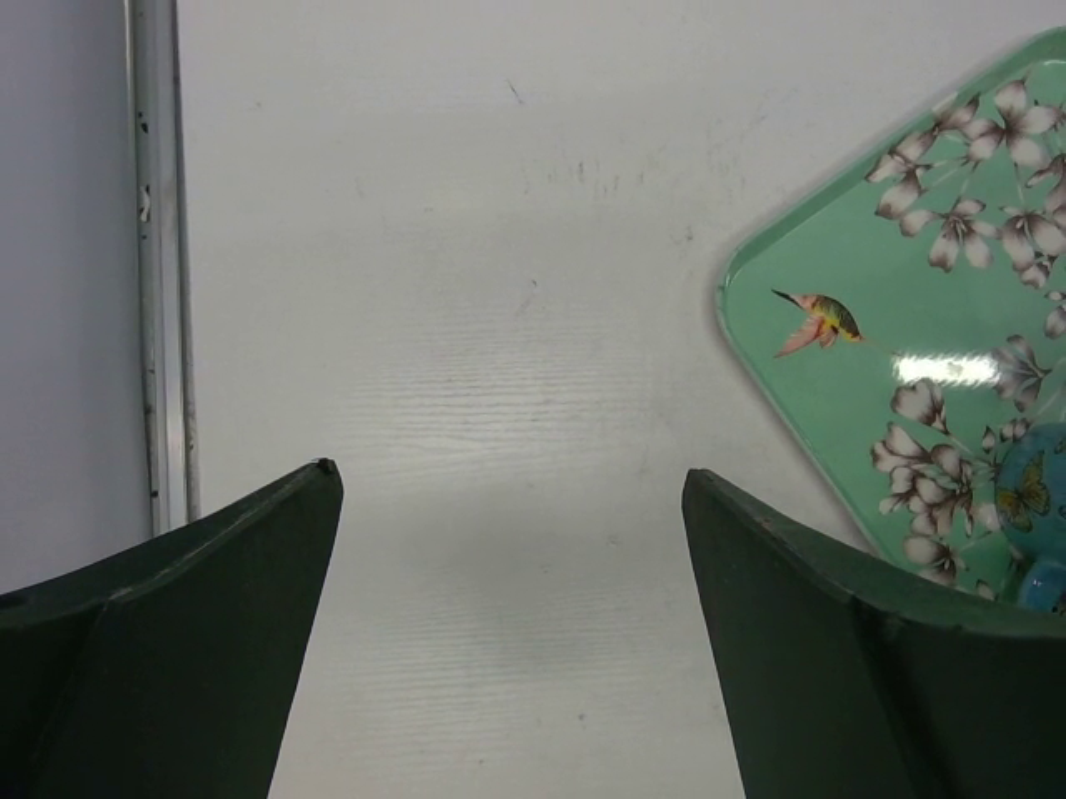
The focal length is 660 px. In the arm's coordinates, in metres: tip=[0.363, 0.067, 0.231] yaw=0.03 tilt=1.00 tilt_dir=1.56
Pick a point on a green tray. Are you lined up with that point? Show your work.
Green tray: pixel (920, 315)
Spot straight below the gripper: (503, 479)
Offset right in the picture: about 0.243 m
Offset up in the picture: about 0.099 m
Picture right, in the arm's axes = (cos(yaw), sin(yaw)) = (cos(0.03), sin(0.03)) = (1.000, 0.030)
Picture up, in the arm's axes = (-sin(yaw), cos(yaw)) = (-0.030, 1.000)
Move = offset right * picture right + offset up * picture up = 0.243 * (1.000, 0.030) + 0.099 * (-0.030, 1.000) = (0.240, 0.106) m
Goal = tip + move = (0.363, 0.067) + (0.240, 0.106) = (0.603, 0.173) m
Length of the move = sqrt(0.240^2 + 0.106^2) = 0.262 m
Lined up (within 0.02 m)? 0.262 >= 0.02, so no
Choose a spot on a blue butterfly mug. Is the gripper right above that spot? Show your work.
Blue butterfly mug: pixel (1030, 475)
Spot straight below the gripper: (503, 479)
Offset right in the picture: about 0.290 m
Offset up in the picture: about 0.005 m
Picture right, in the arm's axes = (cos(yaw), sin(yaw)) = (cos(0.03), sin(0.03)) = (1.000, 0.030)
Picture up, in the arm's axes = (-sin(yaw), cos(yaw)) = (-0.030, 1.000)
Move = offset right * picture right + offset up * picture up = 0.290 * (1.000, 0.030) + 0.005 * (-0.030, 1.000) = (0.290, 0.014) m
Goal = tip + move = (0.363, 0.067) + (0.290, 0.014) = (0.653, 0.081) m
Length of the move = sqrt(0.290^2 + 0.014^2) = 0.290 m
Lined up (within 0.02 m)? 0.290 >= 0.02, so no
